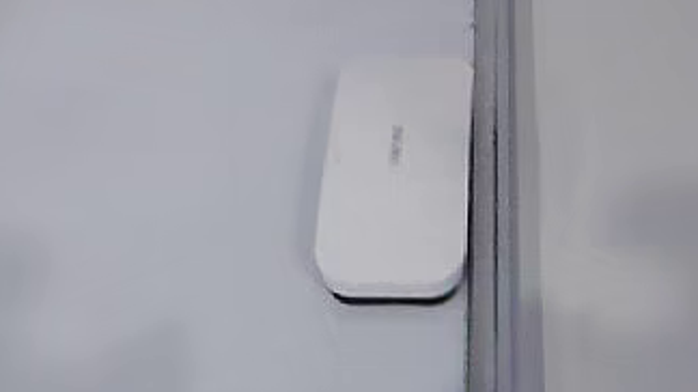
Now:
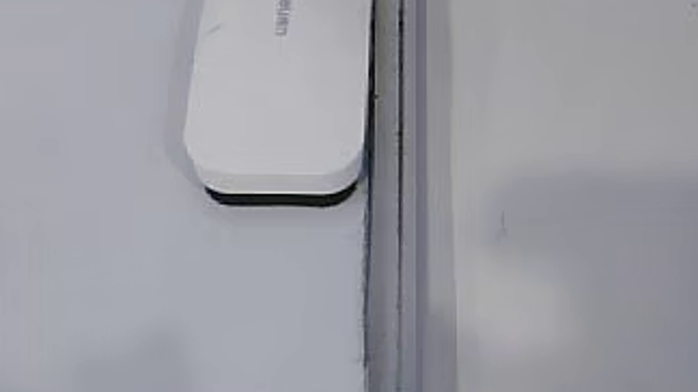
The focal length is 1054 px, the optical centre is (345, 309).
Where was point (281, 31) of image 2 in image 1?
[394, 161]
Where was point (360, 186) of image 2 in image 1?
[461, 288]
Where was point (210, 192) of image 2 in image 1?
[334, 295]
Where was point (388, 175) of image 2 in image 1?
[486, 276]
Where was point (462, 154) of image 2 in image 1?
[548, 257]
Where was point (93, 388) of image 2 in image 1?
out of view
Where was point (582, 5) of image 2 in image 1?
[655, 121]
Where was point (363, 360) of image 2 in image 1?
out of view
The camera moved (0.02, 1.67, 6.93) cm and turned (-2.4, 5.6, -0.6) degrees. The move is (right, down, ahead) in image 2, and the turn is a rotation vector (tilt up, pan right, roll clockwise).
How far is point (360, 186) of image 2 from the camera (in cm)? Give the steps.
Match in image 1: (461, 288)
Lens distortion: small
With the camera's turn undone = (461, 288) rotated by (2.4, -5.6, 0.6) degrees = (358, 245)
Disparity in y = 245 − 186 = 59 px
Pixels from centre = 245 − 309 = -64 px
Depth = (focal length × move down − pixels from centre × move ahead) ÷ disparity = (1054 × 1.67 − (-64) × 6.93) ÷ 59 = (1760.18 − (-443.52)) ÷ 59 = 2203.7 ÷ 59 = 37.4 cm
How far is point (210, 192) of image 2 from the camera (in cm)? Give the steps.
Match in image 1: (334, 295)
Lens distortion: small
With the camera's turn undone = (334, 295) rotated by (2.4, -5.6, 0.6) degrees = (231, 250)
Disparity in y = 250 − 192 = 58 px
Pixels from centre = 250 − 309 = -59 px
Depth = (focal length × move down − pixels from centre × move ahead) ÷ disparity = (1054 × 1.67 − (-59) × 6.93) ÷ 58 = (1760.18 − (-408.87)) ÷ 58 = 2169.05 ÷ 58 = 37.4 cm
